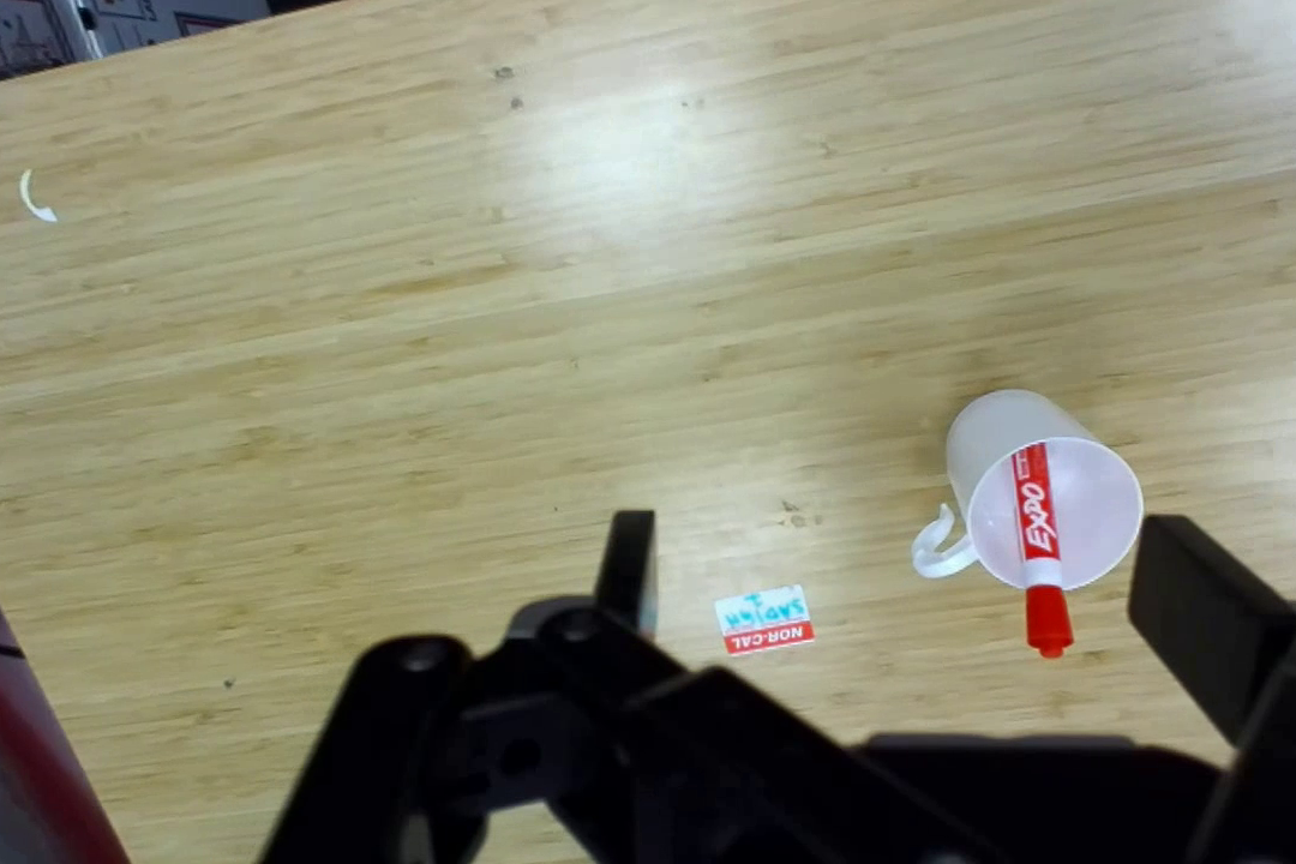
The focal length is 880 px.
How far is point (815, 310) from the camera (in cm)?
44.0
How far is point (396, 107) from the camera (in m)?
0.421
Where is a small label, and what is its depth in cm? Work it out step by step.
Position in the image: (766, 619)
Edge pixels: (720, 629), (808, 612)
Apparent size = √((808 - 720)² + (629 - 612)²) = 90 px
True size ≈ 5.2 cm
Depth = focal length · true size / apparent size = 880 · 5.2 / 90 = 50.8 cm
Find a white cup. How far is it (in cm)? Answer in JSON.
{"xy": [999, 421], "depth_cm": 40.8}
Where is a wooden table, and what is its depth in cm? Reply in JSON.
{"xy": [329, 361], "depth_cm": 46.7}
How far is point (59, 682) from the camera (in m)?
0.552
